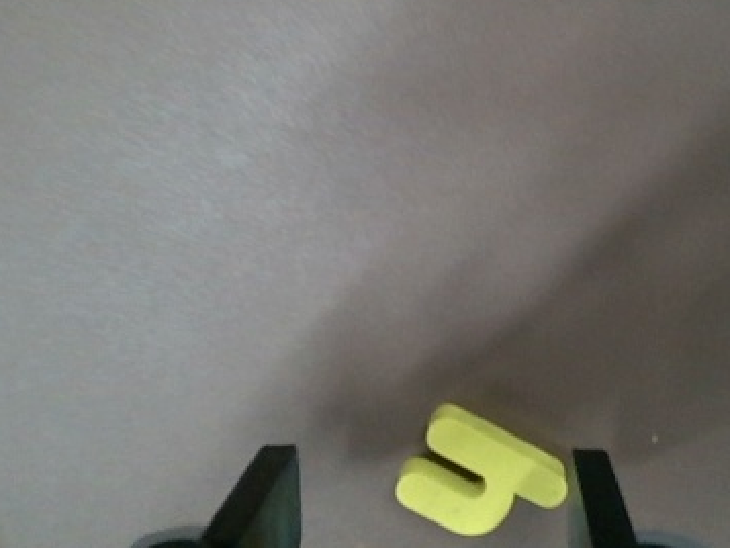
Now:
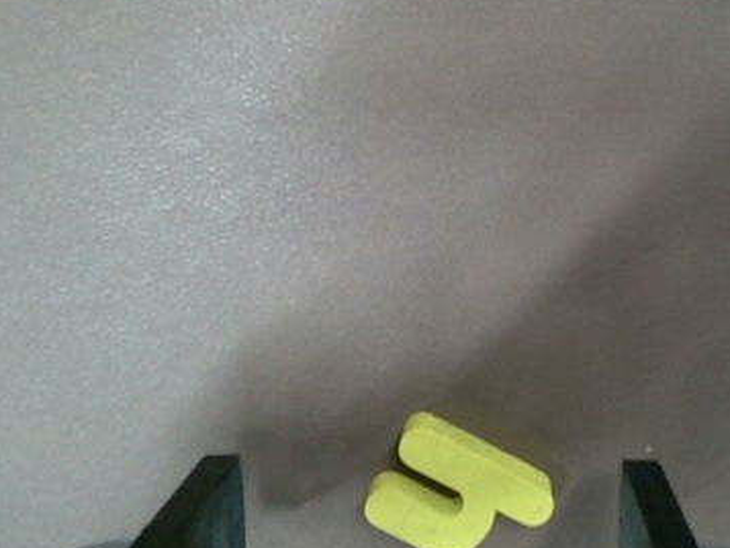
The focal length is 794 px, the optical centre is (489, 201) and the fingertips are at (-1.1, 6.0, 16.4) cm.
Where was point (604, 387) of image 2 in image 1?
[612, 381]
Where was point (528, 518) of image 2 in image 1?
[544, 500]
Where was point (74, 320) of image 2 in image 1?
[133, 317]
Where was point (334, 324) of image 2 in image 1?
[368, 322]
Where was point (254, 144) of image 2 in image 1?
[297, 160]
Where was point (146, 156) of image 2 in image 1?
[198, 170]
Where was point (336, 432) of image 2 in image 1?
[373, 421]
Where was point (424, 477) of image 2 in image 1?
[450, 463]
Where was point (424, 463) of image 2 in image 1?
[449, 449]
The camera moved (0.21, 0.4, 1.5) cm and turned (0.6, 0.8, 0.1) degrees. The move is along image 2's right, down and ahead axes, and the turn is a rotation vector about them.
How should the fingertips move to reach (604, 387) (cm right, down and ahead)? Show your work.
In image 1: (612, 381)
Lens distortion: small
With the camera's turn undone = (612, 381) rotated by (-0.6, -0.8, -0.1) degrees = (601, 389)
Parallax in x = 601 - 604 = -3 px, too small to triangulate
Estimated depth ≈ 16.2 cm
Right of the camera = (x - centre x) × depth / focal length = (604 - 489) × 16.2 / 794 = 2.3 cm
Down from the camera = (y - centre y) × depth / focal length = (387 - 201) × 16.2 / 794 = 3.8 cm
Offset = (right, down, depth) - fingertips = (2.3, 3.8, 16.2) - (-1.1, 6.0, 16.4) = (3.4, -2.2, -0.2) cm
Would the fingertips close on that exact spot? no
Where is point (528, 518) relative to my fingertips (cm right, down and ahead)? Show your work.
In image 1: (544, 500)
Lens distortion: small, but there's too little parallax to triangulate reliably
Estimated depth ≈ 15.7 cm
Right of the camera = (x - centre x) × depth / focal length = (528 - 489) × 15.7 / 794 = 0.8 cm
Down from the camera = (y - centre y) × depth / focal length = (518 - 201) × 15.7 / 794 = 6.3 cm
Offset = (right, down, depth) - fingertips = (0.8, 6.3, 15.7) - (-1.1, 6.0, 16.4) = (1.9, 0.3, -0.7) cm
Would the fingertips close on that exact spot? yes
